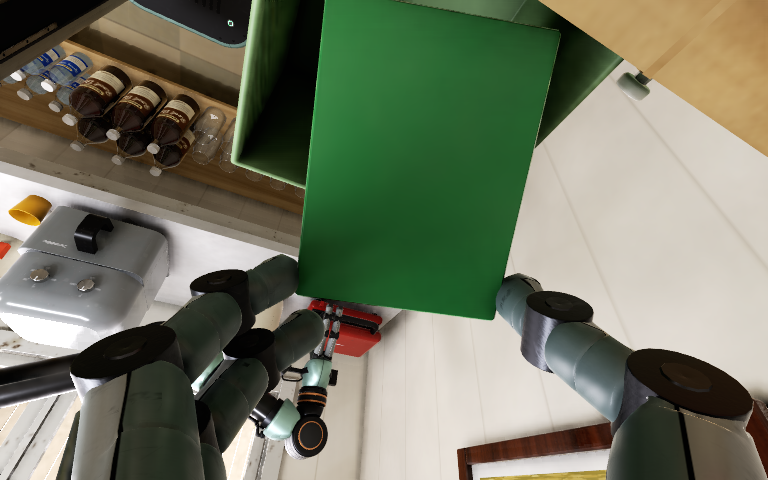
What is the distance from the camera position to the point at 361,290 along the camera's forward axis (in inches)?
4.72

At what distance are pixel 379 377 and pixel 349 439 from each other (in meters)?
0.27

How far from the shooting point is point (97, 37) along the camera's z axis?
1.40 meters

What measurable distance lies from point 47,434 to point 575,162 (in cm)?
170.3

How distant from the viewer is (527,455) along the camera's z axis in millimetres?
638

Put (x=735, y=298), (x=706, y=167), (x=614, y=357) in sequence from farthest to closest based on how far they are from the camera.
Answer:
(x=706, y=167), (x=735, y=298), (x=614, y=357)

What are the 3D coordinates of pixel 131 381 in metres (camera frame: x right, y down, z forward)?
(-0.045, 0.025, 0.059)

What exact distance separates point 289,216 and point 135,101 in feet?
2.78

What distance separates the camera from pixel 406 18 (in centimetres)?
10.2

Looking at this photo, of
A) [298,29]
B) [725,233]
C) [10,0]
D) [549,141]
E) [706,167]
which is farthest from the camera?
[549,141]

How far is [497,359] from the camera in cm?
82.6

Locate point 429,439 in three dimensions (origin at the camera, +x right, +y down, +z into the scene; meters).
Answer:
(0.134, 0.588, 0.979)

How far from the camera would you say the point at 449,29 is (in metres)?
0.10

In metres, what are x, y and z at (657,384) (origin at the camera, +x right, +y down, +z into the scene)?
(0.056, 0.030, 0.068)

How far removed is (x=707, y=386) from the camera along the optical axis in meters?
0.07

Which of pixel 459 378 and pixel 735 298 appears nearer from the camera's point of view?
pixel 735 298

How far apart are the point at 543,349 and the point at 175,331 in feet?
0.32

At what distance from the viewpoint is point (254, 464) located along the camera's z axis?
120.4 cm

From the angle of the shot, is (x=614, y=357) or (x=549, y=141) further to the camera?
(x=549, y=141)

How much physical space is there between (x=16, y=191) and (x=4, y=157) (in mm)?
104

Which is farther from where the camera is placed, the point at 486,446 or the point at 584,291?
the point at 486,446

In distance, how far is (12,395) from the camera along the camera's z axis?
493 millimetres

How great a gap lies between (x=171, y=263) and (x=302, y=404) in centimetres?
77.4
